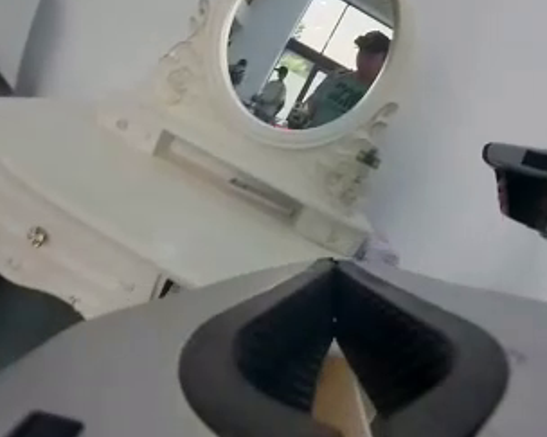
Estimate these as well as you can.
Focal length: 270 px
Q1. Please tell me the depth of the tabletop located at 98,178 as seen from the camera.
1) 0.144 meters
2) 0.461 meters
3) 0.258 meters
4) 0.081 meters
A1. 2)

Q2. How much further from the lens than the point at 366,227 is the point at 405,240?
1) 0.063 meters
2) 0.098 meters
3) 0.154 meters
4) 0.241 meters
A2. 3)

Q3. What's the range from the camera to the point at 119,45?
1) 0.374 meters
2) 0.643 meters
3) 1.105 meters
A3. 2)

Q4. Give me the range from the camera to the point at 204,101.
1) 0.275 meters
2) 0.681 meters
3) 0.175 meters
4) 0.433 meters
A4. 2)

Q5. The point at 339,92 — depth?
1) 1.126 meters
2) 0.671 meters
A5. 2)

